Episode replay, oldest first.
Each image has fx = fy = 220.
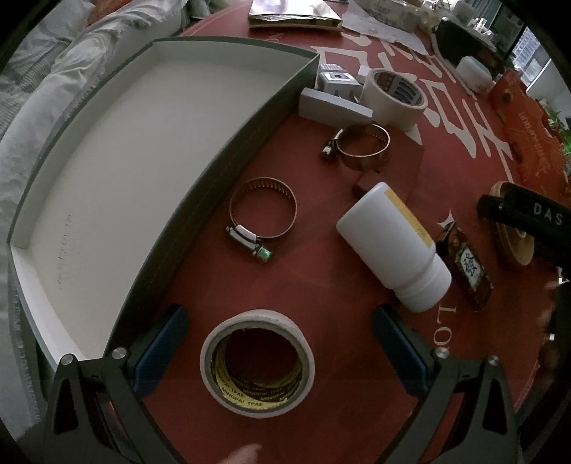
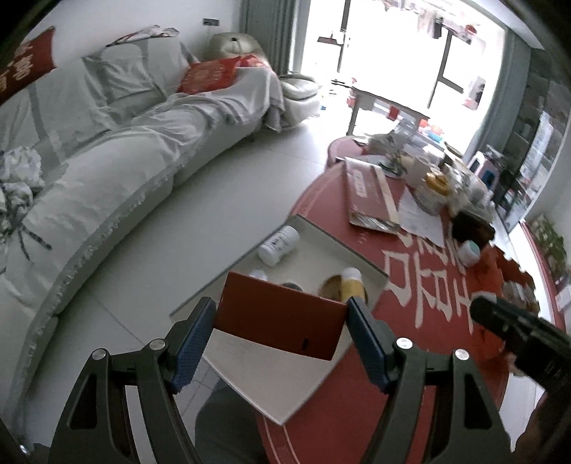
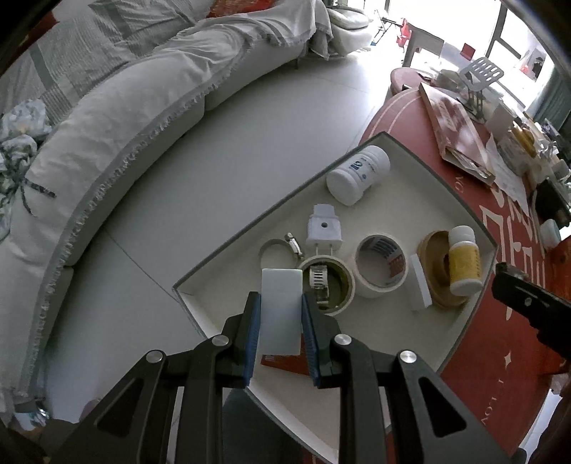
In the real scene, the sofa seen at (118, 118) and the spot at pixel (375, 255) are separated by 67 cm, point to point.
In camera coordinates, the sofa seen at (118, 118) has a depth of 40 cm.
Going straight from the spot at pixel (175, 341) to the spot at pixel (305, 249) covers 58 cm.
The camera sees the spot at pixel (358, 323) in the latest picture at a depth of 17 cm.
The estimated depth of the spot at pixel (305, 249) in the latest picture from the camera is 20 cm.
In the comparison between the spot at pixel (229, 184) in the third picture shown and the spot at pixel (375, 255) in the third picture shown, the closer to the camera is the spot at pixel (375, 255) in the third picture shown.
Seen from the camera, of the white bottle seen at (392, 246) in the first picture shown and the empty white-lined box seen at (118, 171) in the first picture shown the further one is the empty white-lined box.
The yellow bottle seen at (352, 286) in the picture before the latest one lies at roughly 30 cm from the camera.
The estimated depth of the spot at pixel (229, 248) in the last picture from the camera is 18 cm.
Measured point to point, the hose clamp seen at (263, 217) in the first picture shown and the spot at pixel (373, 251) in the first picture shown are 6 cm apart.
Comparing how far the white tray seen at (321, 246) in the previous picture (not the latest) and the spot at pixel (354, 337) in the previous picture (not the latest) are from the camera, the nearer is the spot at pixel (354, 337) in the previous picture (not the latest).
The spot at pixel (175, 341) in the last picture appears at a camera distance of 57 cm.
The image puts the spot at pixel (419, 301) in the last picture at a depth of 16 cm.
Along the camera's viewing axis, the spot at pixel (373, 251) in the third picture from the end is 9 cm out.
